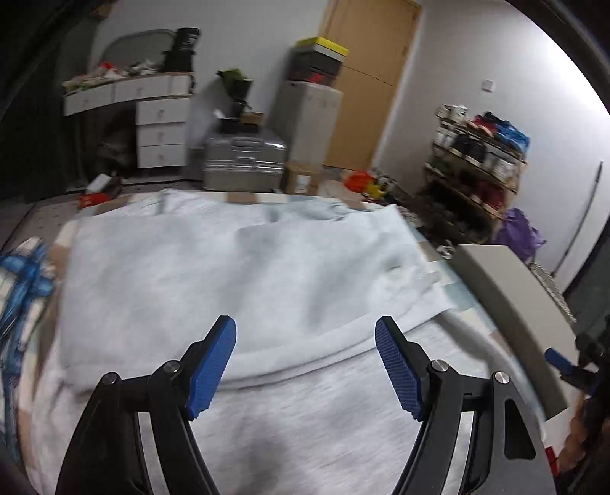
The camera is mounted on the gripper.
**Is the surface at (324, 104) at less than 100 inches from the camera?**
Yes.

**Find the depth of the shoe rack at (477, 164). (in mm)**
1026 millimetres.

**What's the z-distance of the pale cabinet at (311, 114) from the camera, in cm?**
131.7 centimetres.

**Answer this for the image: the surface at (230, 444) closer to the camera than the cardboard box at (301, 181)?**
Yes.

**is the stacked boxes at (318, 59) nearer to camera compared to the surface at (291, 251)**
No.

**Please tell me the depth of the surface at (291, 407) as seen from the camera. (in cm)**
17.5 centimetres.

